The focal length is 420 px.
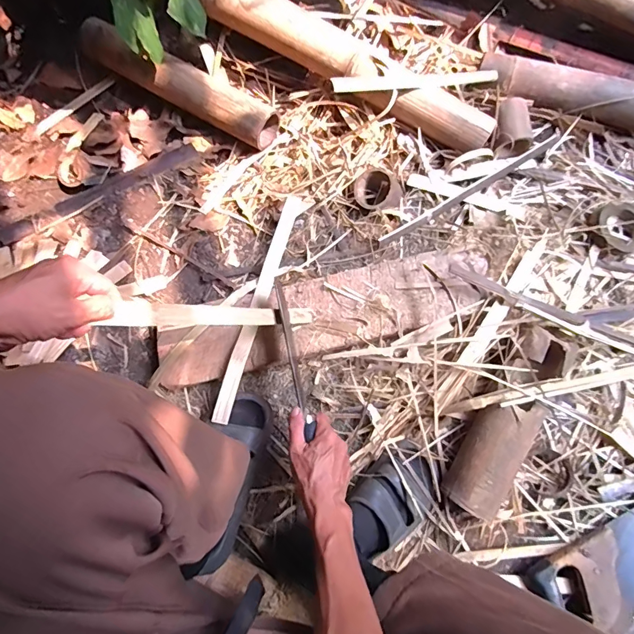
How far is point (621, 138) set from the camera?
0.787 metres

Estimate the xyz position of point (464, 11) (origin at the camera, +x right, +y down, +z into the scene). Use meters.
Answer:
(0.303, -0.628, 0.858)

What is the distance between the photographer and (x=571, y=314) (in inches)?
25.46

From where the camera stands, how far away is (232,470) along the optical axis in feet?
1.549

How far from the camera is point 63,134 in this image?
837 millimetres

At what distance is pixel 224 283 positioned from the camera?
2.389ft

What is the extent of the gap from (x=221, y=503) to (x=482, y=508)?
0.368 m

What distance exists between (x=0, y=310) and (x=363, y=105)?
2.214 feet

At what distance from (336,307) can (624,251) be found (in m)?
0.511

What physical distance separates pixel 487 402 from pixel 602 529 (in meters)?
0.256

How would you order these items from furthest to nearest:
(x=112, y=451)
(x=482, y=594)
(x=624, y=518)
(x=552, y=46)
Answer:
(x=552, y=46), (x=624, y=518), (x=482, y=594), (x=112, y=451)

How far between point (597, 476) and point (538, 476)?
3.21 inches

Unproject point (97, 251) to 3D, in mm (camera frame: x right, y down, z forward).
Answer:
(-399, -119, 760)

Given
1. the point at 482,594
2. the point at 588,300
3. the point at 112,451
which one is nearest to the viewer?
the point at 112,451

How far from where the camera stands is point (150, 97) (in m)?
0.857

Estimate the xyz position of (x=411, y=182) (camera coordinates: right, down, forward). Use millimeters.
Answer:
(174, -247, 767)

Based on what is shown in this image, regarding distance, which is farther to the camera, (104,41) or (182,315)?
(104,41)

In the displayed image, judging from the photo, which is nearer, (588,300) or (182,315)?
(182,315)

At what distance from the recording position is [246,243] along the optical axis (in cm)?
75.0

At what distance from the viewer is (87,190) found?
0.787 meters

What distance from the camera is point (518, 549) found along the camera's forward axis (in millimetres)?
633

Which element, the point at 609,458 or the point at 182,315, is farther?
the point at 609,458

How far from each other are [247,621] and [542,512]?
1.548 feet
